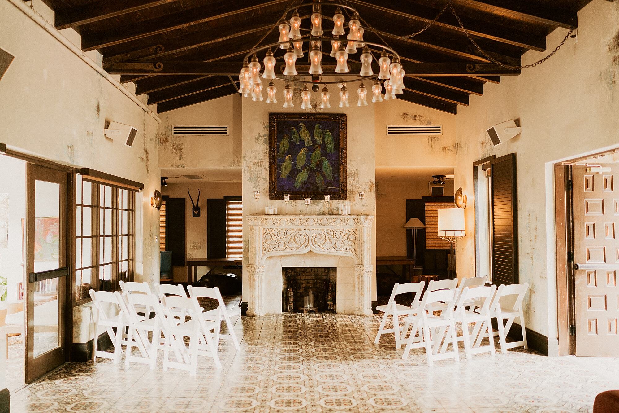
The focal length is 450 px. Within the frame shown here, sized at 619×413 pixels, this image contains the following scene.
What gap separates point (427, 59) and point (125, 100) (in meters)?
4.68

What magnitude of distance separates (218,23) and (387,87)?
3.15 meters

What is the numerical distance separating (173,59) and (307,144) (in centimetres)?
271

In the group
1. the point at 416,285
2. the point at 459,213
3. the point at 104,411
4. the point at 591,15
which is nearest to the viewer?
the point at 104,411

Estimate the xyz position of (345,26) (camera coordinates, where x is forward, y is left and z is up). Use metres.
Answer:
(6.30, -0.51, 2.52)

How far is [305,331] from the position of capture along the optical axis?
6.73 meters

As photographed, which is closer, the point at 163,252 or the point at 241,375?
the point at 241,375

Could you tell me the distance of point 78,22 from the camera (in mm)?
4695

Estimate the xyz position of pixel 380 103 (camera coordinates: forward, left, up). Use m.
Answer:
(8.95, -1.41, 2.04)

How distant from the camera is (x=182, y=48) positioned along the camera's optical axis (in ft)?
19.7

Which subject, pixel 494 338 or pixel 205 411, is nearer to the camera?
pixel 205 411

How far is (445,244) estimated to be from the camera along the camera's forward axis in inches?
478

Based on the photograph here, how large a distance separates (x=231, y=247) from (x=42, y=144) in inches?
303

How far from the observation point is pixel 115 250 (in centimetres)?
670

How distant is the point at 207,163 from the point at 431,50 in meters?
4.54

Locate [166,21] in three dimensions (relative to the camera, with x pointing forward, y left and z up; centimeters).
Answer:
(539, 172, 221)

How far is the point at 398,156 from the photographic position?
888cm

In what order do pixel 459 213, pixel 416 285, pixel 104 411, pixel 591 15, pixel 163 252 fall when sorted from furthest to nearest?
pixel 163 252
pixel 459 213
pixel 416 285
pixel 591 15
pixel 104 411

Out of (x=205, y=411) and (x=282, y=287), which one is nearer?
(x=205, y=411)

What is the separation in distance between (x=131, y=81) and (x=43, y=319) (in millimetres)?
3656

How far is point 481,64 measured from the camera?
596 centimetres

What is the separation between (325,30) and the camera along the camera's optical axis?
20.3 ft

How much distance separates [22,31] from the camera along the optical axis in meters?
4.15
